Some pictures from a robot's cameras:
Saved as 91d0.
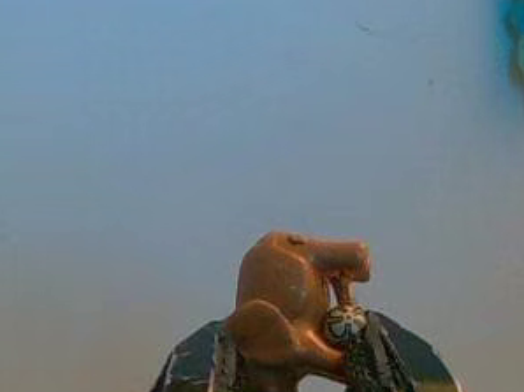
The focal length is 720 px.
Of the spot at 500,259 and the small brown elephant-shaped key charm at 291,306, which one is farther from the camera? The spot at 500,259
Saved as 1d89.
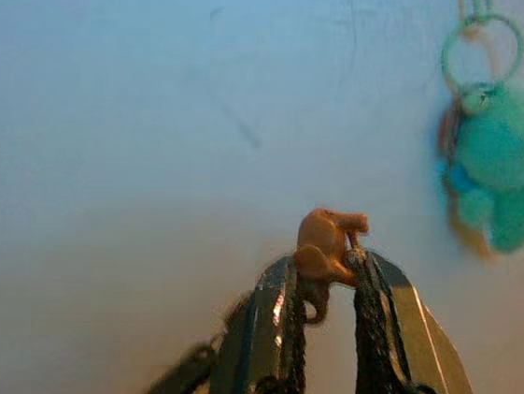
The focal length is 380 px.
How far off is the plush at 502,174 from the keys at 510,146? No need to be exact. 14 mm
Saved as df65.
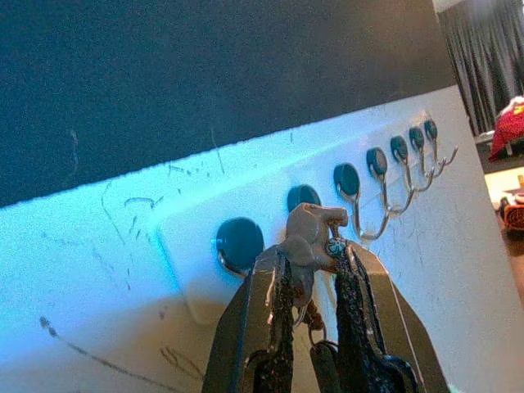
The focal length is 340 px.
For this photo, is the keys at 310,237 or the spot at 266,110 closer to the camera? The keys at 310,237
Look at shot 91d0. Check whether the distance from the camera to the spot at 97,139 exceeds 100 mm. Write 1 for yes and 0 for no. 1
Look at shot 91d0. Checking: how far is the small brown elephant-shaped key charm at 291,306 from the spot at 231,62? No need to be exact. 205 mm
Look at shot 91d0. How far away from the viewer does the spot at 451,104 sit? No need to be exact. 349 mm
